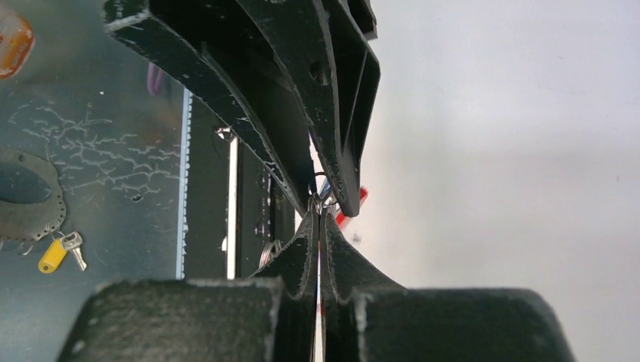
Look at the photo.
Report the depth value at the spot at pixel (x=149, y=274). 441 mm.
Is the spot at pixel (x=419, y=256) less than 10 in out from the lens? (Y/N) N.
